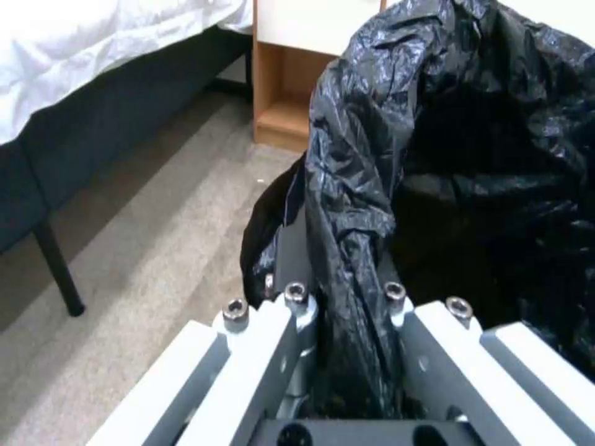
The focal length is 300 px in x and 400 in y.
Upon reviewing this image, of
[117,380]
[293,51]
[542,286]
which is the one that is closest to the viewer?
[542,286]

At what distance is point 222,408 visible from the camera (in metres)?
0.063

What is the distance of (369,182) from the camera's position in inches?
4.31

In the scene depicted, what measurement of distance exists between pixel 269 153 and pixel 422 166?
93.2 cm

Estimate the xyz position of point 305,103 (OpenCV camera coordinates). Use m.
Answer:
(0.034, -0.359, 1.230)

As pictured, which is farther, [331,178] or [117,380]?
[117,380]

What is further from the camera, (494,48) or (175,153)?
(175,153)

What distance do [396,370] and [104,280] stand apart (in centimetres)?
75.1

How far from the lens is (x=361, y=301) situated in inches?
3.62

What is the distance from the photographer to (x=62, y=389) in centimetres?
52.0

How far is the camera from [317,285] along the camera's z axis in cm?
10.1

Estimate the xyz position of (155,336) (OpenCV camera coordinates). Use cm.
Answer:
(-28.2, 17.2, 60.0)

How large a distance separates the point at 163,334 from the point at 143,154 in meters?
0.595

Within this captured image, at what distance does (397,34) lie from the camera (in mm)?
131

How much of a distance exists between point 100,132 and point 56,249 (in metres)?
0.183

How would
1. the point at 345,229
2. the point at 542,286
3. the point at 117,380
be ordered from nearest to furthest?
the point at 345,229, the point at 542,286, the point at 117,380

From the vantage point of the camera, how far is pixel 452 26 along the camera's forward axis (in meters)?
0.139

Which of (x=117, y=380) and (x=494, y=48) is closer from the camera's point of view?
(x=494, y=48)

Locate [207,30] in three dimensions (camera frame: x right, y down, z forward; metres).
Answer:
(-0.259, -0.414, 0.875)

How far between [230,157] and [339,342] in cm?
101.1

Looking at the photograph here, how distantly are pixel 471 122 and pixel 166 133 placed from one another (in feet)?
3.751

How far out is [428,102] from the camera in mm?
142

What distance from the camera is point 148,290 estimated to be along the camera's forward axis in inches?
26.33
